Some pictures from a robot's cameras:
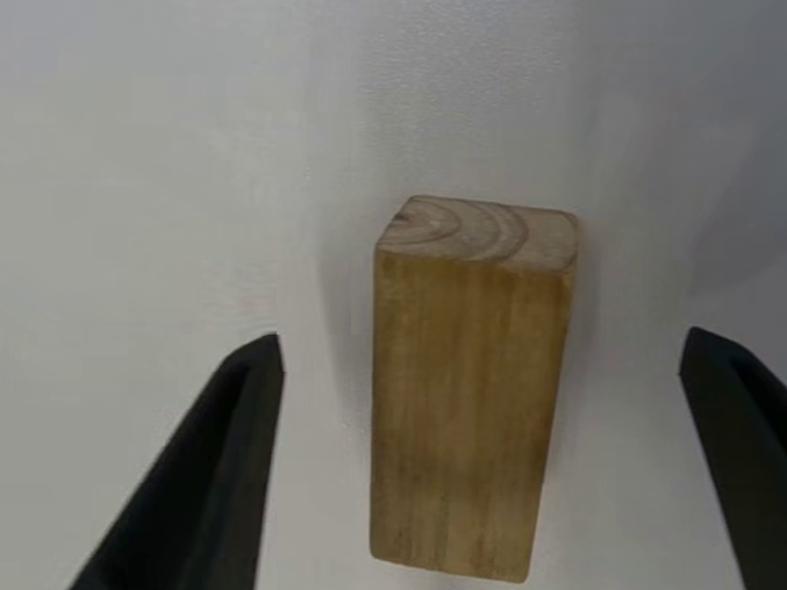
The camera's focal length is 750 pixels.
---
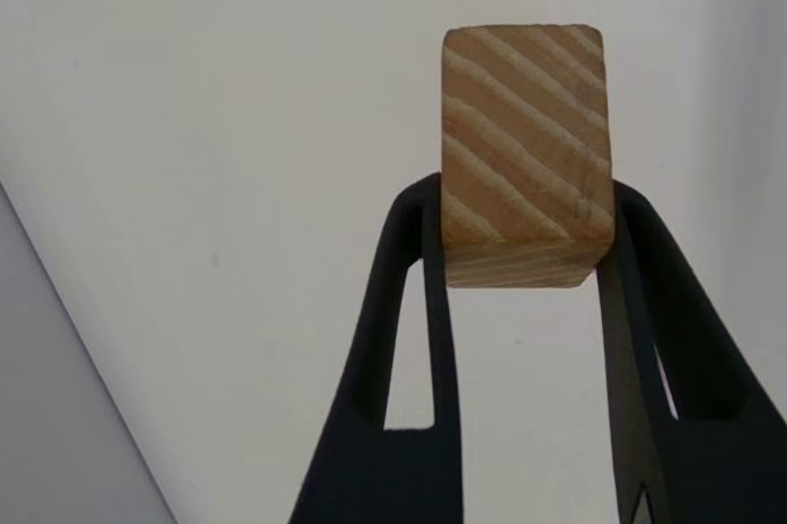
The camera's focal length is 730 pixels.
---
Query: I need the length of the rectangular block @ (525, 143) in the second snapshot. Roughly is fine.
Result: I make the rectangular block @ (525, 143) in the second snapshot about 0.04 m.
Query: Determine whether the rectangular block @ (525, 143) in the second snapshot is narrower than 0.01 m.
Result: No.
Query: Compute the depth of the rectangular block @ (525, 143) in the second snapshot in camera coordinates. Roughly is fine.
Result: 0.11 m, roughly.
